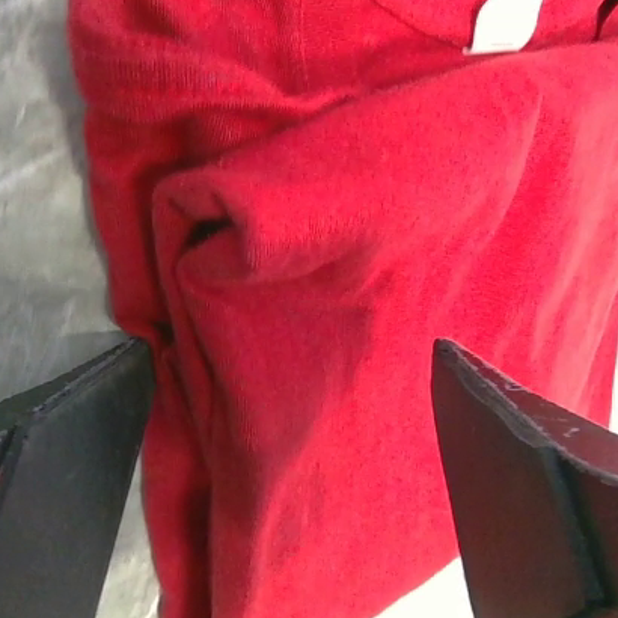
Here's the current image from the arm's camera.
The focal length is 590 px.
- Which is closer to the gripper's jaws: the white label at <505, 23>, or the red shirt at <332, 192>?
- the red shirt
